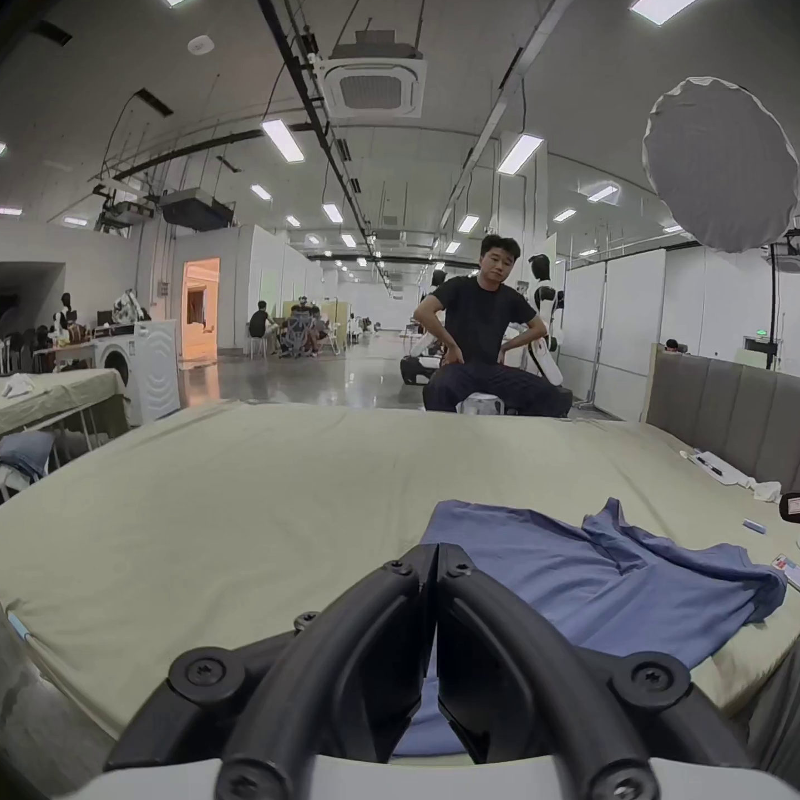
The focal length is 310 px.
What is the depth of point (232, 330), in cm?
591.8
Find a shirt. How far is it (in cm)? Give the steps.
Pixel: (478, 314)
Edges: (440, 285), (502, 336)
Span in the image = sqrt((502 - 440)^2 + (336 - 285)^2) = 80 px
Physical span: about 42.7 cm
Depth = focal length * physical span / span in the image = 310 * 42.7 / 80 = 165.5 cm
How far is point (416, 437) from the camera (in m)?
0.93
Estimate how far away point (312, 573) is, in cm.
36.1
